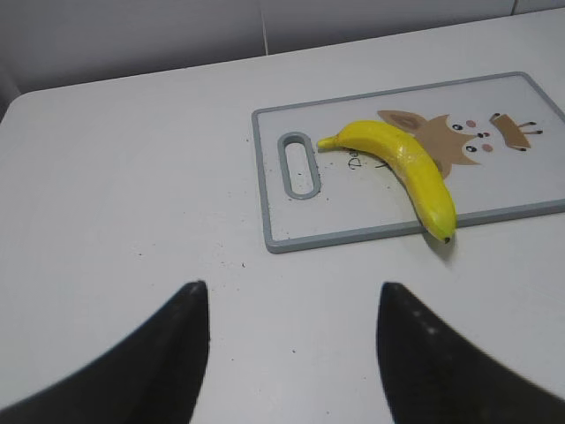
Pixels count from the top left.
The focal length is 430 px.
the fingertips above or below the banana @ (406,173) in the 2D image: below
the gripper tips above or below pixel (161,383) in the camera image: above
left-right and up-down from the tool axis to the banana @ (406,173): right 0.119 m, then down 0.058 m
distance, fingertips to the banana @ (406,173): 0.348 m
